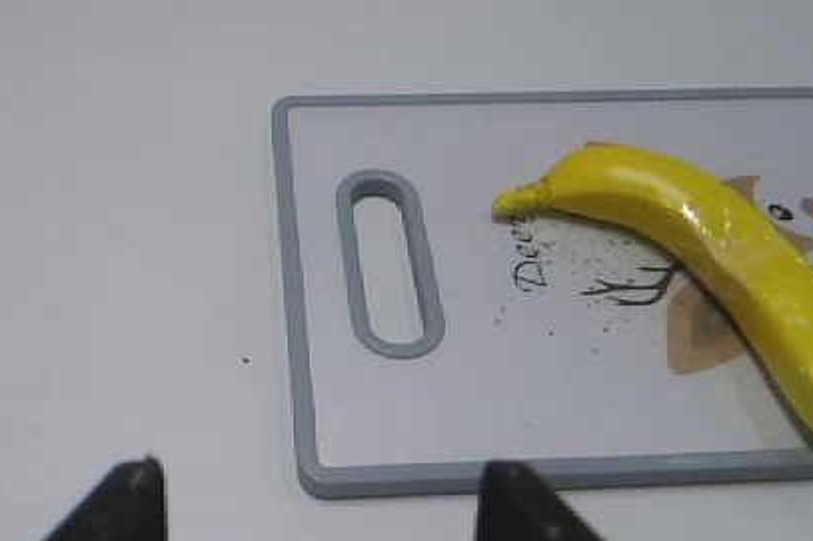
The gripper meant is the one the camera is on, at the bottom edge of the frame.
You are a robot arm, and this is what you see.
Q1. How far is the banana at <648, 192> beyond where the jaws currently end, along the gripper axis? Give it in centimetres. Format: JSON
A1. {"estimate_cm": 33.4}

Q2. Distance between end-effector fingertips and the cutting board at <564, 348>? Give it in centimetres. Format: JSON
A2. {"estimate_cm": 32.5}

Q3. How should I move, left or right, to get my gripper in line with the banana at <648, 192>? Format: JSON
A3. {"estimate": "right"}

